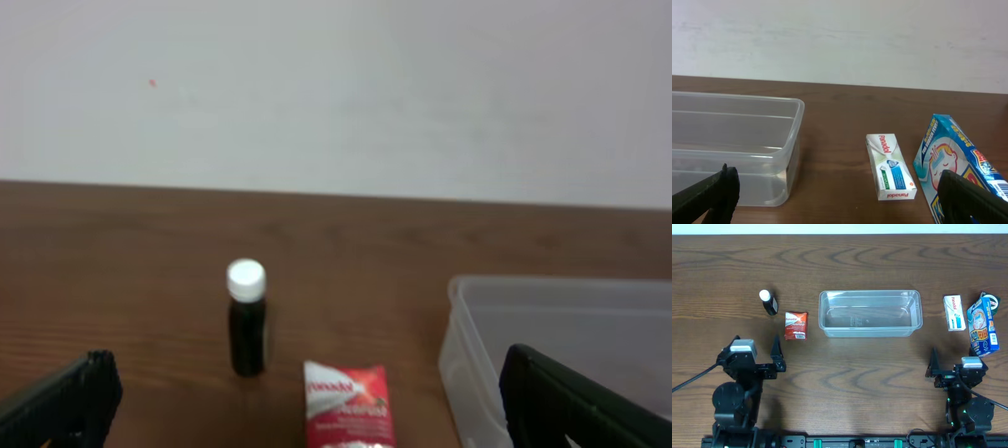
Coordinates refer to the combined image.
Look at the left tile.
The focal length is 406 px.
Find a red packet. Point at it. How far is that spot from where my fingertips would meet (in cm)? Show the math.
Where the fingertips would meet: at (296, 367), depth ≈ 9.5 cm
Red packet: at (348, 401), depth ≈ 31.8 cm
Ahead = object depth - fingertip depth = 31.8 - 9.5 = 22.3 cm
Right of the fingertips ≈ 3.8 cm
Down from the fingertips ≈ 10.6 cm
Distance = √(ahead² + right² + down²) = √(22.3² + 3.8² + 10.6²) = 25.0 cm
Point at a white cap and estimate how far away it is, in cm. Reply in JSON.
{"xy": [246, 281], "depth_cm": 31.8}
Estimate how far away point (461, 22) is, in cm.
50.4
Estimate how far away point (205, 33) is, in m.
0.52
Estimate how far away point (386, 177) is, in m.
0.63
